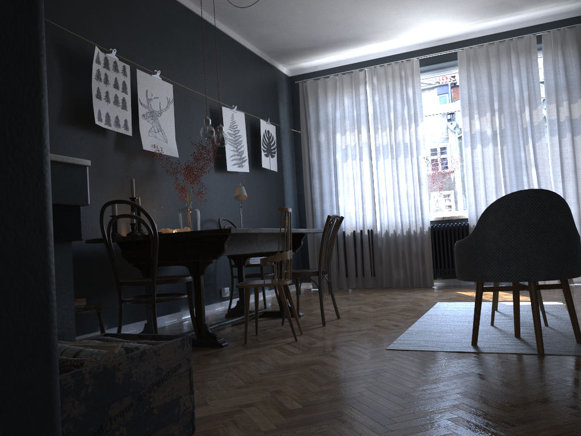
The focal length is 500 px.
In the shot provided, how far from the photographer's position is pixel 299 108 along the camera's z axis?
6.95 metres

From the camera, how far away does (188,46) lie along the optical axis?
482cm

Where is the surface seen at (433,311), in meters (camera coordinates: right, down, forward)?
(1.15, 0.69, 4.05)

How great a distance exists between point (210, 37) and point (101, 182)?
7.48 feet

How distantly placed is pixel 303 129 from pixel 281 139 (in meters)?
0.34

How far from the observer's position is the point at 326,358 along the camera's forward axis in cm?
265

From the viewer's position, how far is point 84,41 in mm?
3633

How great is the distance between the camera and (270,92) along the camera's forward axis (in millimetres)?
6436

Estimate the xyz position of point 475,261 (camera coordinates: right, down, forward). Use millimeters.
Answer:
(972, 185, 2639)

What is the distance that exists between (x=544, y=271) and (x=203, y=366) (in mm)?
1791

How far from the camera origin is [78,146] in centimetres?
351

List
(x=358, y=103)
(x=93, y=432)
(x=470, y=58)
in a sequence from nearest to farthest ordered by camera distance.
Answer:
1. (x=93, y=432)
2. (x=470, y=58)
3. (x=358, y=103)

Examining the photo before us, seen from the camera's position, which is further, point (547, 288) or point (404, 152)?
point (404, 152)

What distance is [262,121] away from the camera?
5.91 metres

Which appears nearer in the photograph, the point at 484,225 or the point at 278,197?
the point at 484,225

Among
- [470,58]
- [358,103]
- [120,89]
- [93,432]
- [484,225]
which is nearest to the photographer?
[93,432]

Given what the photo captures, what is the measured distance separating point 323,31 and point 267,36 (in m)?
0.64

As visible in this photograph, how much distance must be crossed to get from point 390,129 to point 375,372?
4.41 meters

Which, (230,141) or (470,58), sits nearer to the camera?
(230,141)

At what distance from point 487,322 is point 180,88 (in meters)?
3.28

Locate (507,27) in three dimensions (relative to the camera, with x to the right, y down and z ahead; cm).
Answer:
(253, -231, 586)

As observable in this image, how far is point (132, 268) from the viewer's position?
391 centimetres

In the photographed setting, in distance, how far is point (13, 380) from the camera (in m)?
1.01
